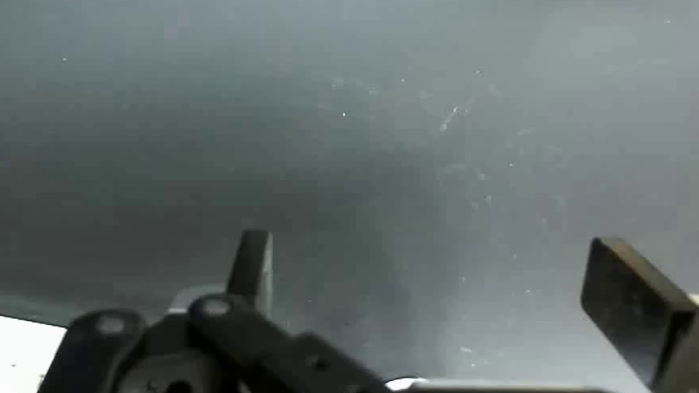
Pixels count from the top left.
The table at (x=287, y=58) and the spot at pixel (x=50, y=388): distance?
393 mm
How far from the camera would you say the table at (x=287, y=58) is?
457 mm
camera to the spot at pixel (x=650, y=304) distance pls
134 mm
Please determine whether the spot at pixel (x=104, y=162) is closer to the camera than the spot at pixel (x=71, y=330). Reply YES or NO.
NO
